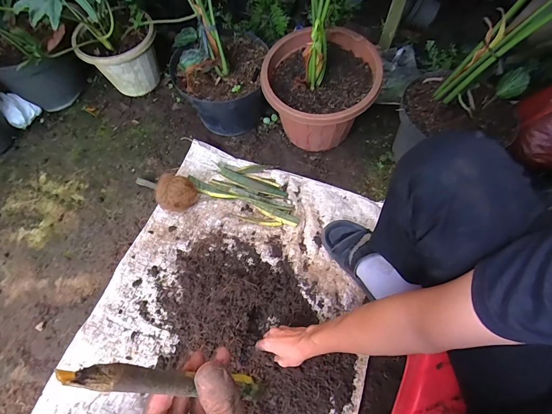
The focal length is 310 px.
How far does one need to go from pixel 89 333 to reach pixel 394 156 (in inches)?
35.49

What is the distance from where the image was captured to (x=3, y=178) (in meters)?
0.901

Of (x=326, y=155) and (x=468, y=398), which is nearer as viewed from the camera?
(x=468, y=398)

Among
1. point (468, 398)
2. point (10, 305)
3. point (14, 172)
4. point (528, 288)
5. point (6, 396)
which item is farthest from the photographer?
point (14, 172)

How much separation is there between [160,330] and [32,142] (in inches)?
29.52

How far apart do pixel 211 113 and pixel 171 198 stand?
0.860 feet

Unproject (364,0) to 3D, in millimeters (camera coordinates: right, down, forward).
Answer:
(398, -927, 1373)

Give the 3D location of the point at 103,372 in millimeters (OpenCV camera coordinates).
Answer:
(-78, 75, 139)

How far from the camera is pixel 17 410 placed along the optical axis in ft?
2.086

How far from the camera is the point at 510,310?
27.8cm

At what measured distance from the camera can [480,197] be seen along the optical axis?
307 millimetres

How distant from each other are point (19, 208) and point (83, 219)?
19.8 cm

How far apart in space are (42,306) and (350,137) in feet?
3.057

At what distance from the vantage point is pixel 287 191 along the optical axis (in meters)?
0.863

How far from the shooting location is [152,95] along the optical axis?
1.046 m

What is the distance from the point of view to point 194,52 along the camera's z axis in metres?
0.809

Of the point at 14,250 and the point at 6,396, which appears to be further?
the point at 14,250

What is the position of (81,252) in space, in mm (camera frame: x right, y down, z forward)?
(-500, 115, 785)

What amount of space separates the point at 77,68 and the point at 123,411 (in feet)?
3.402

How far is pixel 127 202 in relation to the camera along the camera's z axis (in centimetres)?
85.1

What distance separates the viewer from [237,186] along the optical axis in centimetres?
86.3

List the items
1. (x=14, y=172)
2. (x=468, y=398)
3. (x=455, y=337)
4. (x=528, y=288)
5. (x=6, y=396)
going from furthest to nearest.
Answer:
1. (x=14, y=172)
2. (x=6, y=396)
3. (x=468, y=398)
4. (x=455, y=337)
5. (x=528, y=288)

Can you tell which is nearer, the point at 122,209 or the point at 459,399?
the point at 459,399
